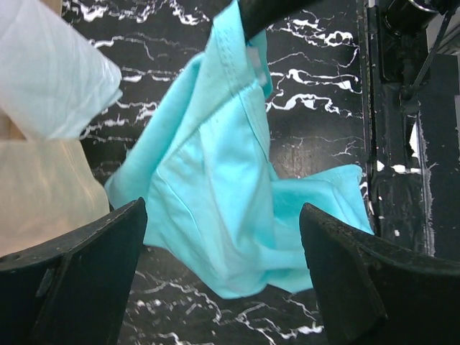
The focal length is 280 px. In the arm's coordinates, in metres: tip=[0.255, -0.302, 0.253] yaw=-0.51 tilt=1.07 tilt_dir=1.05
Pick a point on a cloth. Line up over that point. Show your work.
Cloth: pixel (223, 212)
Where the gripper would land: (221, 214)
Error right in the picture ≈ 0.002 m
Error up in the picture ≈ 0.001 m
Picture right, in the arm's axes = (cos(yaw), sin(yaw)) = (cos(-0.51), sin(-0.51)) = (0.873, -0.488)
Picture up, in the arm's axes = (-sin(yaw), cos(yaw)) = (0.488, 0.873)
Move = error right × picture right + error up × picture up = 0.002 × (0.873, -0.488) + 0.001 × (0.488, 0.873) = (0.002, 0.000) m
New position = tip + move = (0.255, -0.302) + (0.002, 0.000) = (0.257, -0.302) m
Length of the move = √(0.002² + 0.000²) = 0.002 m
Lined up to begin with (within 0.02 m)? 0.002 < 0.02, so yes
